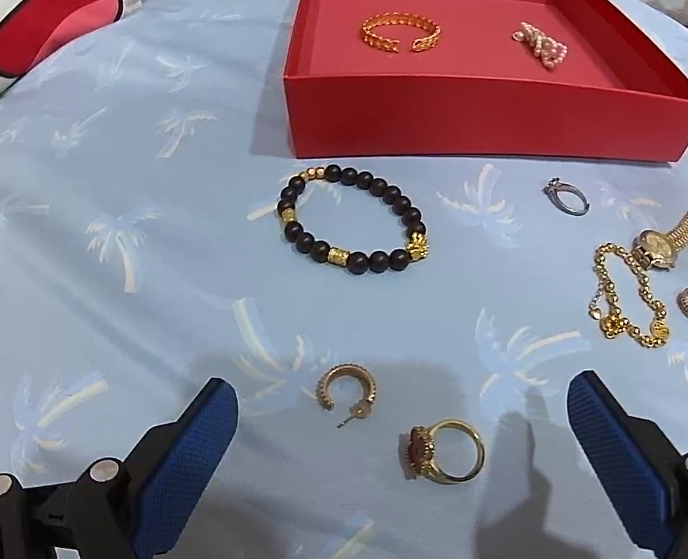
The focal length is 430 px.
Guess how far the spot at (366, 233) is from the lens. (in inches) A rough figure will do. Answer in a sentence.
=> I'd say 7 inches.
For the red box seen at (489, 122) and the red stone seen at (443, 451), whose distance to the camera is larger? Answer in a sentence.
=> The farther one is the red box.
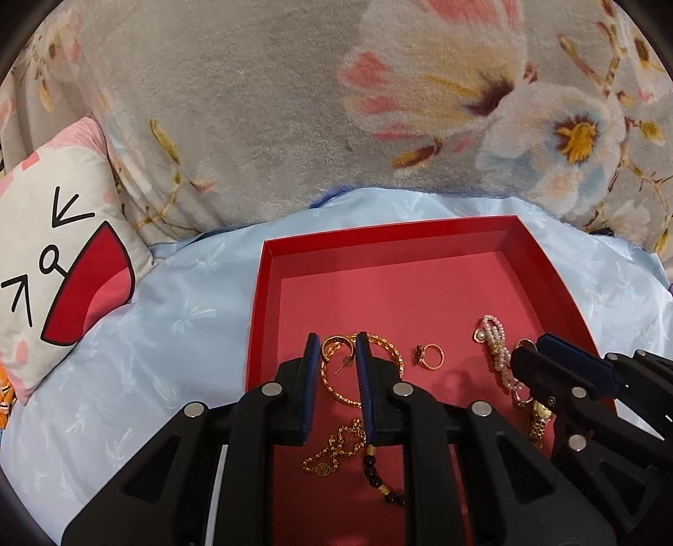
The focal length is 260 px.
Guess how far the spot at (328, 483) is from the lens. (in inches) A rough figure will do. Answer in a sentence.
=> I'd say 5 inches.
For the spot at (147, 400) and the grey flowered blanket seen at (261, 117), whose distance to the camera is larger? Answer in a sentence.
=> The farther one is the grey flowered blanket seen at (261, 117).
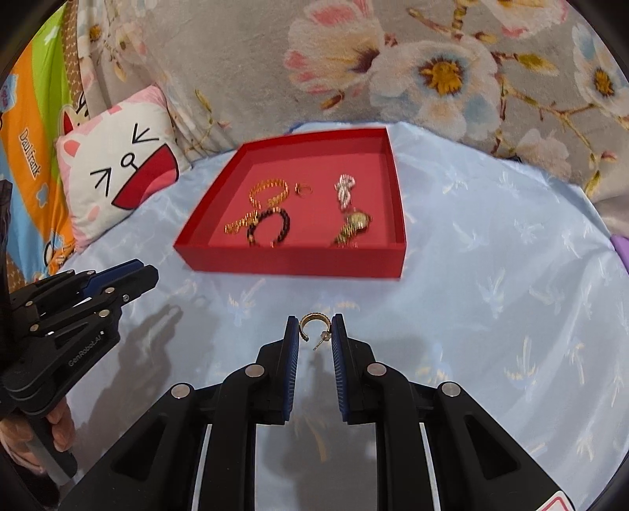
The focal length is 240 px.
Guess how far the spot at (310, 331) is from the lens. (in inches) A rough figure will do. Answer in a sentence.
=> I'd say 8 inches.
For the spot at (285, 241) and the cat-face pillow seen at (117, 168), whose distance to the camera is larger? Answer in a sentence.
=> The farther one is the cat-face pillow seen at (117, 168).
